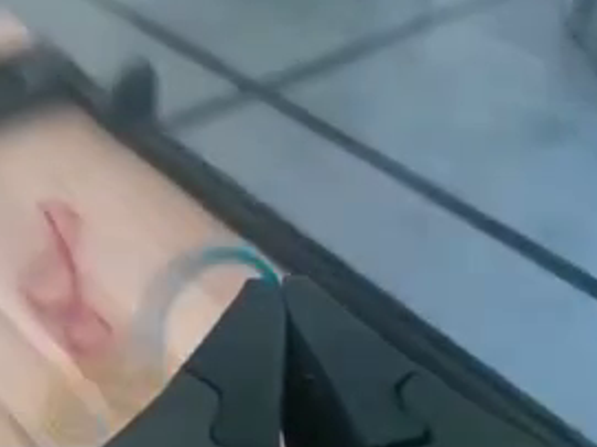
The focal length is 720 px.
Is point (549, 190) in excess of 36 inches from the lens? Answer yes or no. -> Yes.
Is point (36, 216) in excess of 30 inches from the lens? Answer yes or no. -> No.
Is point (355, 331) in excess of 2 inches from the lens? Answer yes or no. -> Yes.
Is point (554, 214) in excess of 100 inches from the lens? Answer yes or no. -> No.
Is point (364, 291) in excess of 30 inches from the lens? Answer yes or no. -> No.
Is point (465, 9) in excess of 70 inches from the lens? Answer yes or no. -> Yes.
